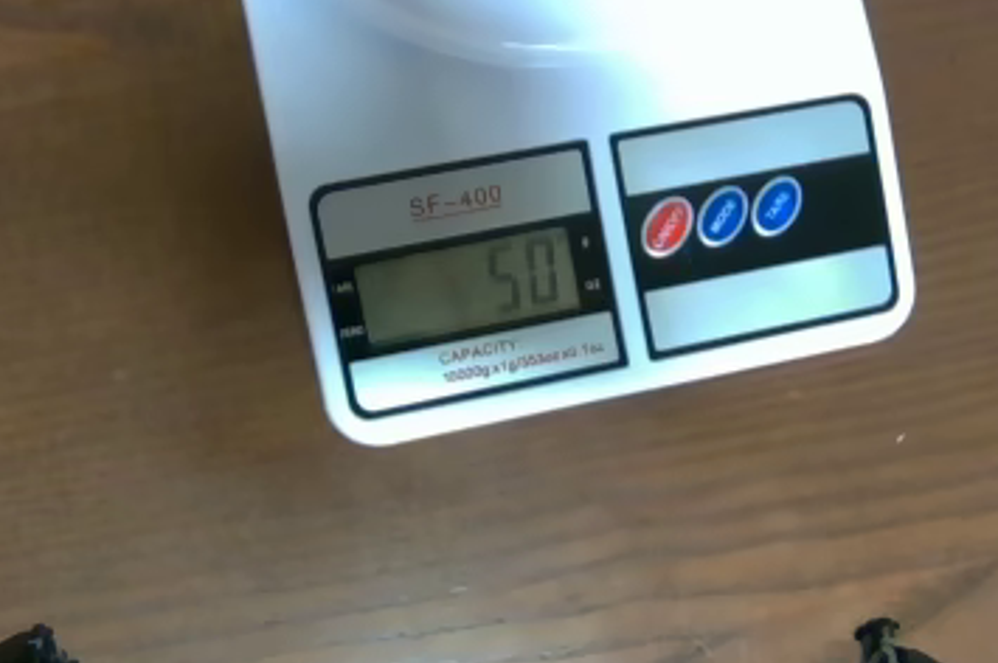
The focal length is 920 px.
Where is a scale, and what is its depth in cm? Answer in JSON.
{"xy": [583, 125], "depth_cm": 21.8}
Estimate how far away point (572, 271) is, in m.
0.219
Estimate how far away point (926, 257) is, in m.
0.249
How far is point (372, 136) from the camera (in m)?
0.212
